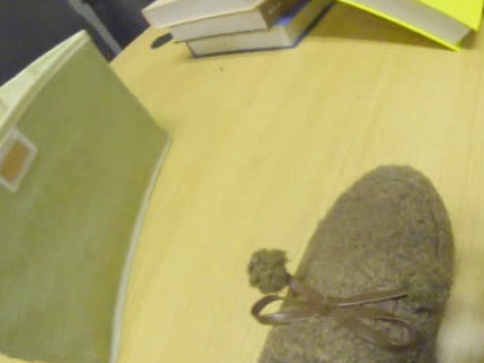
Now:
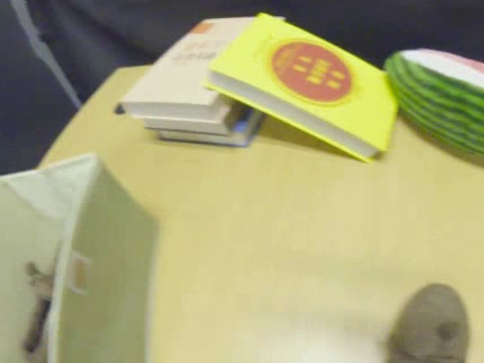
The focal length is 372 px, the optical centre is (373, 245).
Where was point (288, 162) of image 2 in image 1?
[347, 60]
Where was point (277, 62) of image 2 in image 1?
out of view
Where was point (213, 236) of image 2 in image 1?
[237, 142]
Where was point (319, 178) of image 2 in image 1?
[391, 70]
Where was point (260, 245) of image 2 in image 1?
[302, 147]
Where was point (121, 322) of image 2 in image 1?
[81, 251]
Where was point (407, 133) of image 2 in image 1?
out of view
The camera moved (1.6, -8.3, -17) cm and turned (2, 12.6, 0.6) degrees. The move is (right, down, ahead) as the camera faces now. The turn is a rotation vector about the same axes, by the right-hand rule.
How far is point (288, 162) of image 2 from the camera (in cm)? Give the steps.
Match in image 1: (347, 60)
Lens distortion: too large to triangulate
Estimated depth ≈ 52.0 cm
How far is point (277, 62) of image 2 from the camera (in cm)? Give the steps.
Match in image 1: out of view, so can't triangulate
Estimated depth ≈ 44.1 cm
